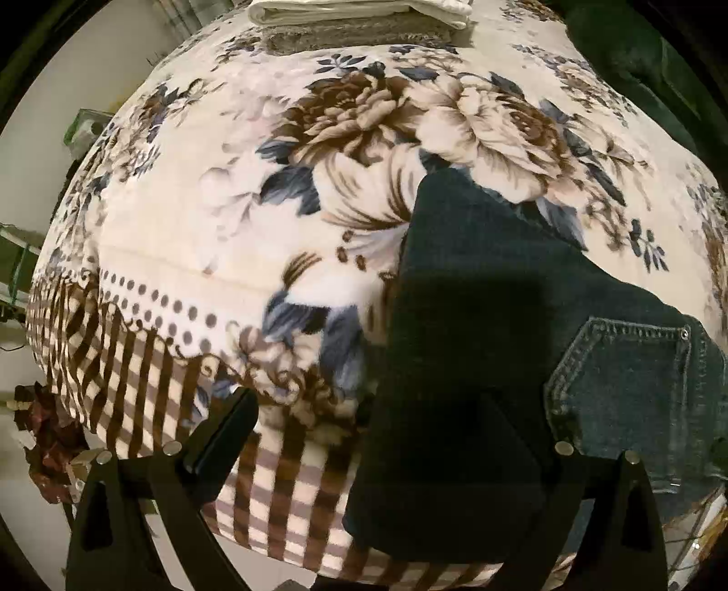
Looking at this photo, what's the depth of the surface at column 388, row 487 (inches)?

It's roughly 4.9 inches from the lens.

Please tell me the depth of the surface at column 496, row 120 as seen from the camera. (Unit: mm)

The surface at column 496, row 120 sits about 199 millimetres away.

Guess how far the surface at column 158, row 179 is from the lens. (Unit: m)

About 0.219 metres.

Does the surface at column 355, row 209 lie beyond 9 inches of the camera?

No.

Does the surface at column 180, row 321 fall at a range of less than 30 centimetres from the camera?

Yes.

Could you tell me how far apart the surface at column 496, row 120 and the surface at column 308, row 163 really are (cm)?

roughly 18.3 centimetres

